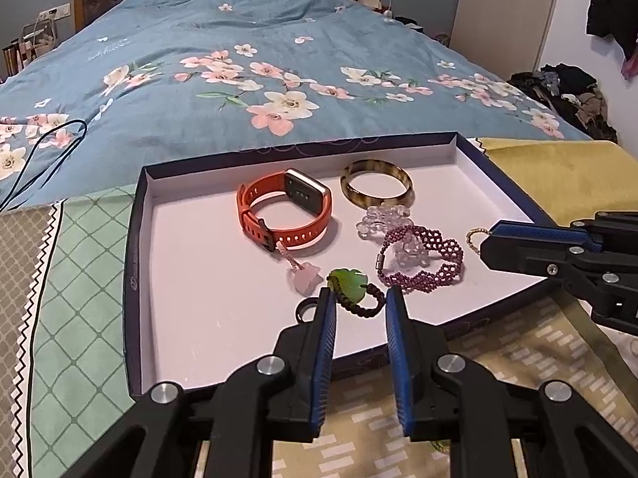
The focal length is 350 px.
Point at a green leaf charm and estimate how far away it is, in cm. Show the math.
Location: (347, 282)
Edge pixels: (332, 270), (365, 293)
Span in the image = sqrt((365 - 332)^2 + (293 - 270)^2) = 40 px
Real span ≈ 1.5 cm
Depth = focal length * real span / span in the image = 350 * 1.5 / 40 = 13.1 cm
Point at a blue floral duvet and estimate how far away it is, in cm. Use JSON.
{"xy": [184, 70], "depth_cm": 58.9}
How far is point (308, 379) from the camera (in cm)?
7.7
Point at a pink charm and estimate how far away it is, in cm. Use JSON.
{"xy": [305, 277], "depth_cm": 21.4}
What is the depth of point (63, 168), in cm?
36.9
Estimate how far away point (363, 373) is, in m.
0.177
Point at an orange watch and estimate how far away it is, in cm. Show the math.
Location: (308, 194)
Edge pixels: (240, 223), (331, 197)
Span in the image = sqrt((331 - 240)^2 + (223 - 197)^2) = 95 px
Real span ≈ 6.6 cm
Depth = focal length * real span / span in the image = 350 * 6.6 / 95 = 24.3 cm
